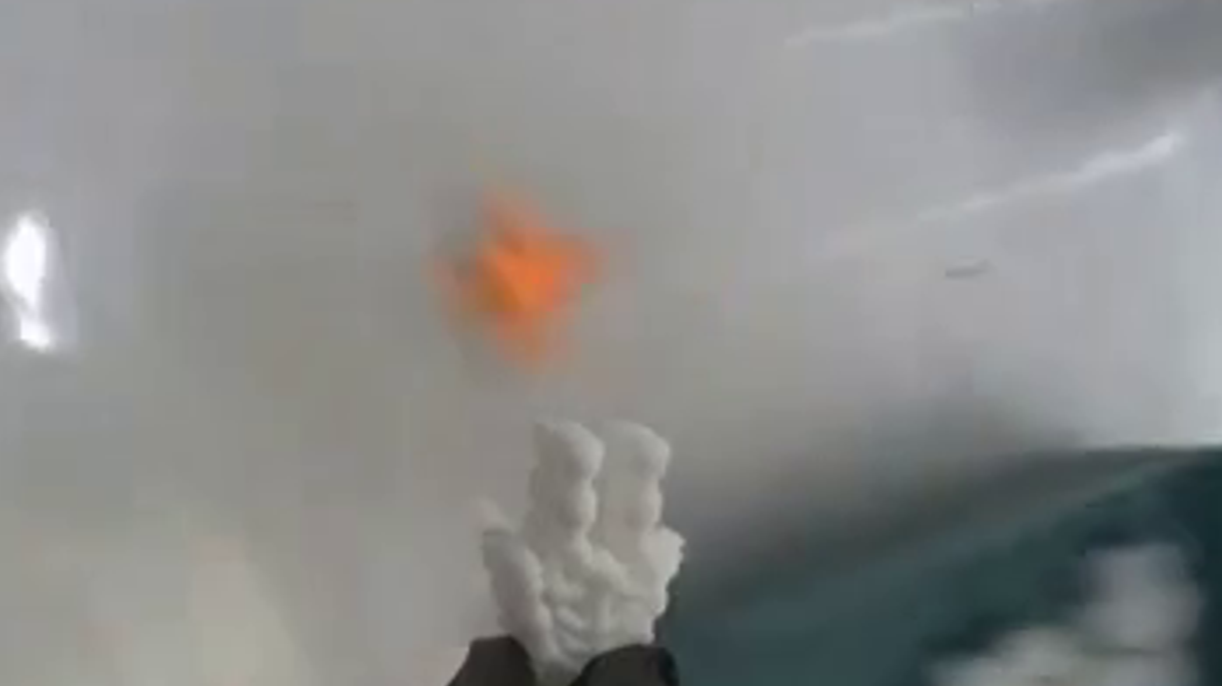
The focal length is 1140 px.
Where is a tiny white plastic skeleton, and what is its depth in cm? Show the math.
Pixel: (582, 561)
Opposite edges: (487, 575), (680, 547)
Size in pixels = √((680 − 487)² + (575 − 547)²) = 195 px
Real size ≈ 1.8 cm
Distance = focal length × real size ÷ size in pixels = 1140 × 1.8 ÷ 195 = 10.5 cm
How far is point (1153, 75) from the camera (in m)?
0.229
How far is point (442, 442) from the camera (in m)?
0.216
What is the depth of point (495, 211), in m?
0.210
